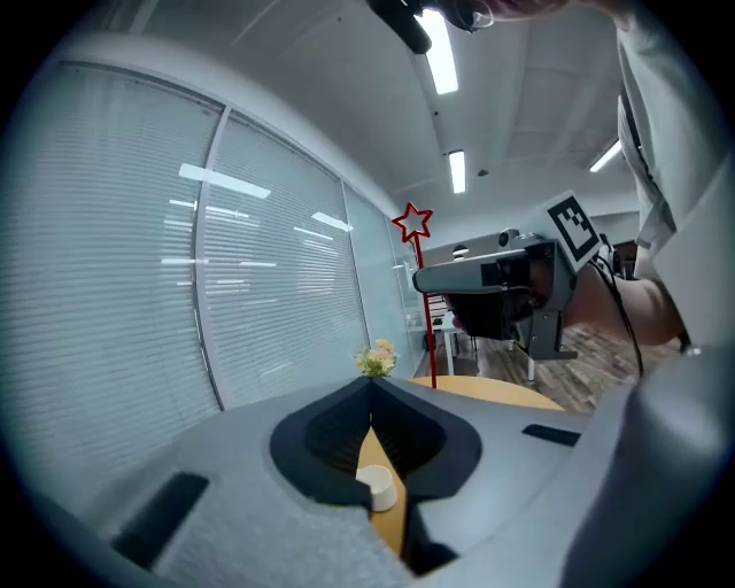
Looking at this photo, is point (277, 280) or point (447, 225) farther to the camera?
point (447, 225)

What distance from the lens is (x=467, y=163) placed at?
257.3cm

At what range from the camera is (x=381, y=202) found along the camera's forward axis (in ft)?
7.476

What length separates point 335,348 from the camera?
3.385ft

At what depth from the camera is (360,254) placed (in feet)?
4.868

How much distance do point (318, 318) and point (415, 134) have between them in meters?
2.734

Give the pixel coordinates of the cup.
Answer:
(377,488)

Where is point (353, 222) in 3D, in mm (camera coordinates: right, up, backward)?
(-135, 633, -1481)

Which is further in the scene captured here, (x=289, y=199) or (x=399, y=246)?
(x=399, y=246)

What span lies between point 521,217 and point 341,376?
4379 millimetres

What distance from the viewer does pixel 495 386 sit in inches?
24.02

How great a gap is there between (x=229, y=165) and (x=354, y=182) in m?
1.326

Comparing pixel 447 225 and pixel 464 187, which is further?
pixel 447 225

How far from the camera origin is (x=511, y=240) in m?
0.152

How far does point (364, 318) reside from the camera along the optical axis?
1361mm

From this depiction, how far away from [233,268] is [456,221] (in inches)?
161.52

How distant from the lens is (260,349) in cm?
63.3

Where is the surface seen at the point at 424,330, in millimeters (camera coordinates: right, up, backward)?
(1052, -701, -3123)
